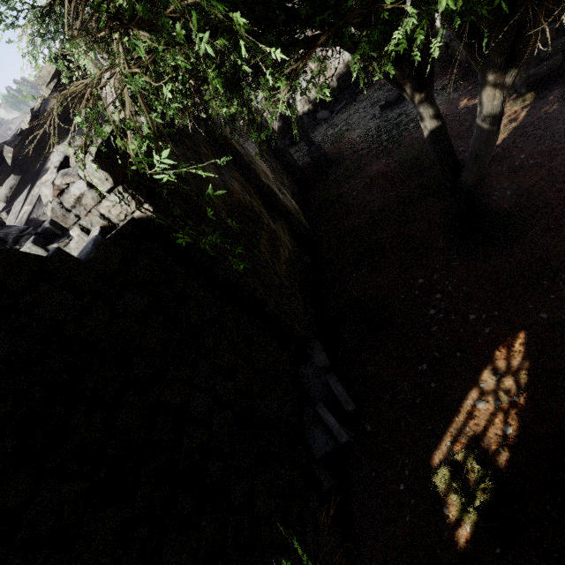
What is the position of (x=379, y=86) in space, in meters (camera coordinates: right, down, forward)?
(5.48, -11.09, 16.02)

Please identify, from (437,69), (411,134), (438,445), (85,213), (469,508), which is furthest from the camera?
(437,69)

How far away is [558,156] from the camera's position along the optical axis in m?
6.90

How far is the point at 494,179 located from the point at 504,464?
6.87 meters

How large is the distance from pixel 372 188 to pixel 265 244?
5687 millimetres

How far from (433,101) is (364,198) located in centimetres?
545

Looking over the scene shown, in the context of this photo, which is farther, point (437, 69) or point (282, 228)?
point (437, 69)

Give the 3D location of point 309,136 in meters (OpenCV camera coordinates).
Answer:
(1.27, -6.89, 13.31)

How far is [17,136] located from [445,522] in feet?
37.2

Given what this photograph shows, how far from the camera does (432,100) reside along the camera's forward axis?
5.25m

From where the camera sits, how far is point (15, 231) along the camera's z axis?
513 centimetres

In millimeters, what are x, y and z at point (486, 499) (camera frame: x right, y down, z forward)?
(3072, 3258, 4246)

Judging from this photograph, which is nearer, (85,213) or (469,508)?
(85,213)

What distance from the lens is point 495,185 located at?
7508mm

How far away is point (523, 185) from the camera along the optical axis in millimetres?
7016

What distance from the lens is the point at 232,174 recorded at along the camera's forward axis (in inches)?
301

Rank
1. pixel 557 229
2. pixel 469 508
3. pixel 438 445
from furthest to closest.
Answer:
pixel 557 229 → pixel 438 445 → pixel 469 508

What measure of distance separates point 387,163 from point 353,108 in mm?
7657

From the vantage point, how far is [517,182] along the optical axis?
7.12 meters

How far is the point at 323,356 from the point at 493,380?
3221 mm

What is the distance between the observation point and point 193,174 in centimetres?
586

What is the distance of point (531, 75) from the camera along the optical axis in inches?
326

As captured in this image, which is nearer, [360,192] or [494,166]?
[494,166]
